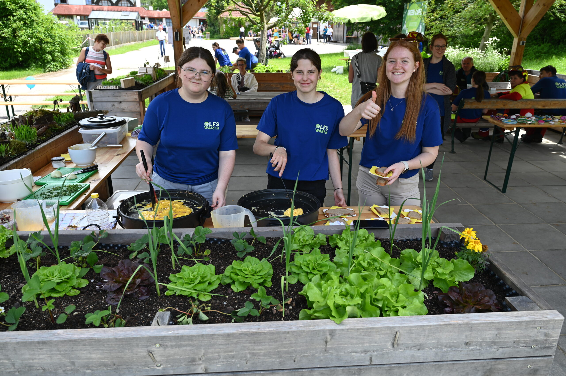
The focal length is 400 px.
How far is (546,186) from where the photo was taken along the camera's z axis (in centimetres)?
526

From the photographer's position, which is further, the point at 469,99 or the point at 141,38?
the point at 141,38

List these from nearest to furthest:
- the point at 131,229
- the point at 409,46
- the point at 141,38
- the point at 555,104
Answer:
the point at 131,229
the point at 409,46
the point at 555,104
the point at 141,38

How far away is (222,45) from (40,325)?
2762cm

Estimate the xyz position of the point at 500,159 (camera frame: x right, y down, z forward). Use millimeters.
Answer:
(3447, -455, 6375)

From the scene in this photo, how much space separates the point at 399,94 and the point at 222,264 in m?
1.47

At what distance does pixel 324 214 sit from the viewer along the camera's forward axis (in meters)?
2.24

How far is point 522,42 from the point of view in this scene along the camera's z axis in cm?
812

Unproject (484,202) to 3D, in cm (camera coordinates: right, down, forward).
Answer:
(238, 17, 476)

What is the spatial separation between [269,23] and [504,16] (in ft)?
29.4

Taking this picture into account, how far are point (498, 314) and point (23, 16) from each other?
19030mm

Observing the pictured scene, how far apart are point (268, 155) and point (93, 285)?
1.27 metres

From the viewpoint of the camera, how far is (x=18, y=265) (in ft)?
5.19

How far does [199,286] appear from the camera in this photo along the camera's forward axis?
1.37 meters

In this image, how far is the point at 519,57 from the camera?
8.28 m

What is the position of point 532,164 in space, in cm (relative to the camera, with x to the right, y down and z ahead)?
(381, -35, 614)

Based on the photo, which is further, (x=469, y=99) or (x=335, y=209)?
(x=469, y=99)

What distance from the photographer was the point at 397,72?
221cm

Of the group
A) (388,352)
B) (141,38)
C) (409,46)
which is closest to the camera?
(388,352)

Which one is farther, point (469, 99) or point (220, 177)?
point (469, 99)

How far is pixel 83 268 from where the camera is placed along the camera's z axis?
1500mm

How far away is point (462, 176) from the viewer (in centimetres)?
564
